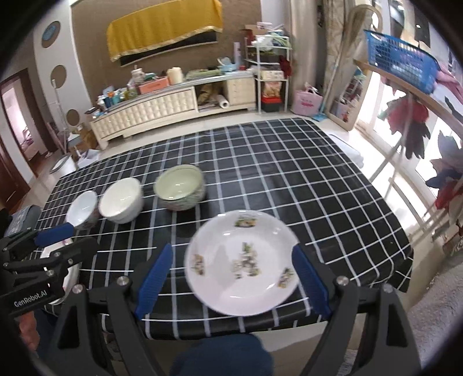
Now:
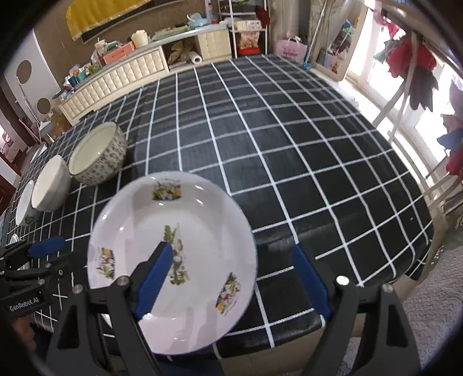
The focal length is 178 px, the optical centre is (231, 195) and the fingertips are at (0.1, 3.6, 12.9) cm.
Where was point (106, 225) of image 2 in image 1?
[201, 239]
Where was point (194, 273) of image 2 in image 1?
[264, 269]
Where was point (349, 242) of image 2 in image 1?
[348, 255]
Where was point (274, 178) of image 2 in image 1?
[305, 218]
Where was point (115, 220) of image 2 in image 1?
[207, 237]
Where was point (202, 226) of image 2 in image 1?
[267, 244]
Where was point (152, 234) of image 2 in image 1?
[233, 247]
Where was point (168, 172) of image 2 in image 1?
[246, 210]
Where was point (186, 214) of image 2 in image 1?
[256, 236]
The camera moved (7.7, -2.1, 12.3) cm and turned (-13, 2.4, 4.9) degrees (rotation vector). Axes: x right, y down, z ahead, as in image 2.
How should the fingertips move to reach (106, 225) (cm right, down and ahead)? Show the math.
Match in image 1: (201, 239)
Lens distortion: too large to triangulate
Estimated depth ≈ 15.3 cm
Right of the camera ≈ -13.3 cm
Down from the camera ≈ 3.1 cm
From the fingertips = (right, down, depth) - fingertips = (-13.3, 3.1, 15.3) - (0.1, 3.6, 12.9) = (-13.4, -0.5, 2.4) cm
If I closed now, would that point be between the fingertips? no
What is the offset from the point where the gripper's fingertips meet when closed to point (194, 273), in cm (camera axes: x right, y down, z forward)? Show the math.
Match in image 1: (264, 269)
Lens distortion: too large to triangulate
Estimated depth ≈ 14.5 cm
Right of the camera ≈ -3.3 cm
Down from the camera ≈ 6.9 cm
From the fingertips = (right, down, depth) - fingertips = (-3.3, 6.9, 14.5) - (0.1, 3.6, 12.9) = (-3.4, 3.3, 1.6) cm
If I closed now, would that point be between the fingertips? no
